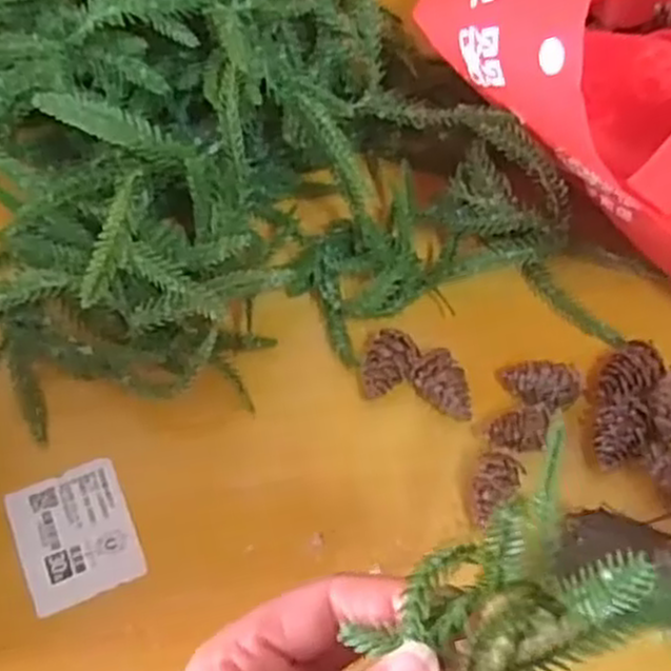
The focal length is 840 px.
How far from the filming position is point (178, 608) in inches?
14.11

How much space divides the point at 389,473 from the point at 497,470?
0.173ft

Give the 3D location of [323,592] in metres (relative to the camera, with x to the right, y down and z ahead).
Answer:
(-0.003, 0.069, 0.223)

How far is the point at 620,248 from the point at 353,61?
160 mm

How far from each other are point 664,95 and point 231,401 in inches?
9.00

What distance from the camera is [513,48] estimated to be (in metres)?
0.303

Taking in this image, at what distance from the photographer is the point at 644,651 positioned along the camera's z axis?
35.0 cm

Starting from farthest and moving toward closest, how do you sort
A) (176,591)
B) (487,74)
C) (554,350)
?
(554,350)
(176,591)
(487,74)

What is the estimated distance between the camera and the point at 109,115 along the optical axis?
1.185 feet

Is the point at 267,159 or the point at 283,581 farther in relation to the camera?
the point at 267,159

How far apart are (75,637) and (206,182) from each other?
8.02 inches

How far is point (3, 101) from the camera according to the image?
1.307 ft

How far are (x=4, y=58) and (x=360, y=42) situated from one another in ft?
0.542

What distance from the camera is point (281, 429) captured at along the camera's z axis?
394mm

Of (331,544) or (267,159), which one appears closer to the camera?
(331,544)

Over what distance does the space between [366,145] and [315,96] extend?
0.281 feet

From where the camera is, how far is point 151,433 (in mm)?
394

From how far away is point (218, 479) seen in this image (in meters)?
0.381

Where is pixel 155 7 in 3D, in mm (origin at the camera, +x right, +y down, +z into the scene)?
(-78, -142, 374)

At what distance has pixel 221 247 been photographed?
0.359 metres

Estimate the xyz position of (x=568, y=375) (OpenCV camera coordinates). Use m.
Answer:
(0.107, 0.018, 0.377)

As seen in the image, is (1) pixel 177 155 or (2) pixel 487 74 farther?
(1) pixel 177 155

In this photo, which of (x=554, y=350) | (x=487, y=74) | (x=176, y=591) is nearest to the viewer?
(x=487, y=74)
